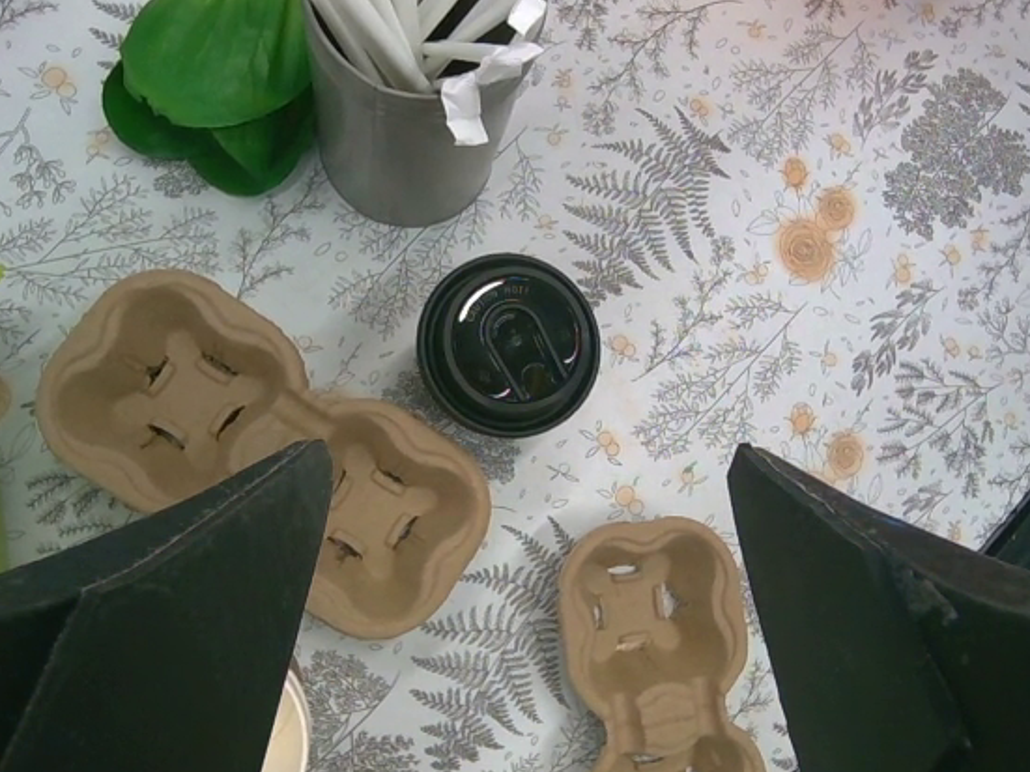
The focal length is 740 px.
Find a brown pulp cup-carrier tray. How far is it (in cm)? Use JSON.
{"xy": [174, 386], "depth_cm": 37.8}
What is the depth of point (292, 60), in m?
0.381
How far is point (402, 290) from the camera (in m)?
0.438
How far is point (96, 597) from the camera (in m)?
0.073
